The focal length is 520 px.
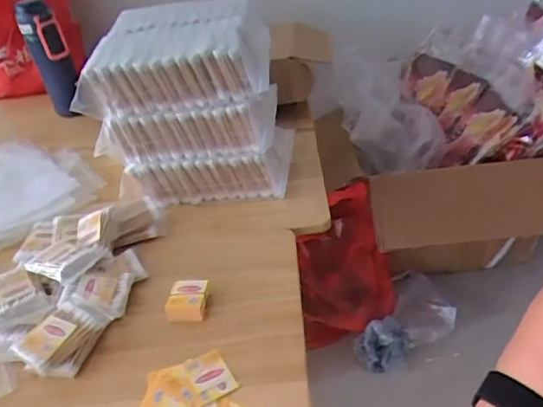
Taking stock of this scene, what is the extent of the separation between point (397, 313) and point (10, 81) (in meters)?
1.007

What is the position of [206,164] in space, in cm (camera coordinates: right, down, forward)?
(-9.0, -5.5, 72.0)

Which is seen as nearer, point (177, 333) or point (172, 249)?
point (177, 333)

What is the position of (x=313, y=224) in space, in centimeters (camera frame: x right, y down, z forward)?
(5.6, 2.8, 67.9)

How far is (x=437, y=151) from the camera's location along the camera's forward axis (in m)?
1.144

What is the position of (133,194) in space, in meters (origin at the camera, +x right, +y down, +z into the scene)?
(-0.197, -0.013, 0.742)

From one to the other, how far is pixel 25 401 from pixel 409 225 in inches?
30.98

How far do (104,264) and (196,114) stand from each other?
0.221 metres

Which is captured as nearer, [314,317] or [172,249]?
[172,249]

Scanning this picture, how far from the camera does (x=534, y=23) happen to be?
1112mm

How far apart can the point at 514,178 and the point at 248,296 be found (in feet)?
2.477

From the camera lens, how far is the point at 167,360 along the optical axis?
537mm

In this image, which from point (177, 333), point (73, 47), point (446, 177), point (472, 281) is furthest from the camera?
point (73, 47)

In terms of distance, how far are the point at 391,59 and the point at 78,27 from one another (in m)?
0.759

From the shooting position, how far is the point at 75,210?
2.449 feet

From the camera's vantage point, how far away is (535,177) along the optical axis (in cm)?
108.6

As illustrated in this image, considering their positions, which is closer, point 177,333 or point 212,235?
point 177,333

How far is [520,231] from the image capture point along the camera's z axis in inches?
43.84

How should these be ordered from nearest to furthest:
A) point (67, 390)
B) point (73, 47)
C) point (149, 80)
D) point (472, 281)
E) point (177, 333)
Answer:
point (67, 390) → point (177, 333) → point (149, 80) → point (472, 281) → point (73, 47)

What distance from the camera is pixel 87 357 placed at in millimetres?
544

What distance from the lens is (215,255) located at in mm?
663

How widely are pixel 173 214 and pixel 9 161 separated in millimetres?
384

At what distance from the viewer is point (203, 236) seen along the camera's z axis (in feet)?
2.290
